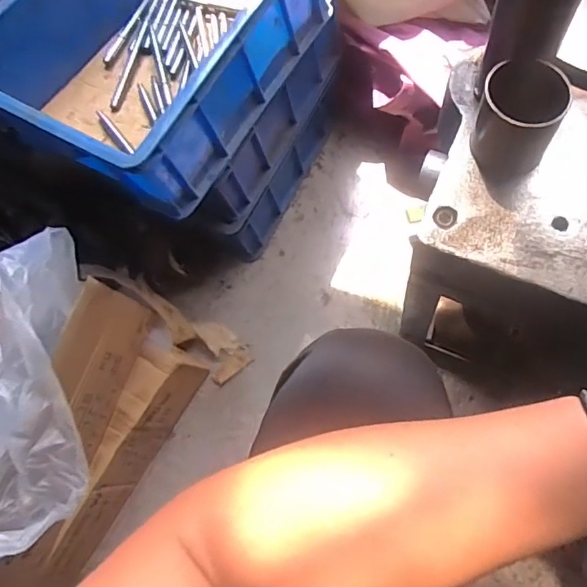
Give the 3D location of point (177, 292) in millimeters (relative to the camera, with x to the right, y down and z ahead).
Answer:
(-183, -11, 897)

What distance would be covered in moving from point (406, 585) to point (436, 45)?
29.10 inches

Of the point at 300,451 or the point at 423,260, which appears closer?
the point at 300,451

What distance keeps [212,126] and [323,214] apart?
0.365 meters

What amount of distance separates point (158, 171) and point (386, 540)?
45.0cm

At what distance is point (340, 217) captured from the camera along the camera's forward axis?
3.019 ft

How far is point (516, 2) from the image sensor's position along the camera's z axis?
0.333 metres

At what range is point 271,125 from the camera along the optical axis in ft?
2.435

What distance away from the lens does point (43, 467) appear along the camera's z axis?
57.8cm

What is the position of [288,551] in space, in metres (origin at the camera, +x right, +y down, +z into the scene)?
(0.001, 0.128, 0.293)

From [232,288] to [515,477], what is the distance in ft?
2.301

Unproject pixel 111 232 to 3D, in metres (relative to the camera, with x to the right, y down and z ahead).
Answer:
(-0.300, -0.113, 0.925)

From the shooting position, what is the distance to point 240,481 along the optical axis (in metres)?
0.316

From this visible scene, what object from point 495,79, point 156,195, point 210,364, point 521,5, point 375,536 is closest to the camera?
point 375,536

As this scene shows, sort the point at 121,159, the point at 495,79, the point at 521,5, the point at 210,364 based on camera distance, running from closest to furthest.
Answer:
the point at 521,5, the point at 495,79, the point at 121,159, the point at 210,364

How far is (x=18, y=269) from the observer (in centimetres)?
53.3

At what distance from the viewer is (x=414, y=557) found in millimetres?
291

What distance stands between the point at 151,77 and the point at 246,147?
0.165 m

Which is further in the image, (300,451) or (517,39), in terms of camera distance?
(517,39)

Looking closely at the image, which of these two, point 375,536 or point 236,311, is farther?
point 236,311

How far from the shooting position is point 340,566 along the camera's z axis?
29.4cm

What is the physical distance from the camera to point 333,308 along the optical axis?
88.4 centimetres

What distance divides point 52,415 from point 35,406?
18 mm
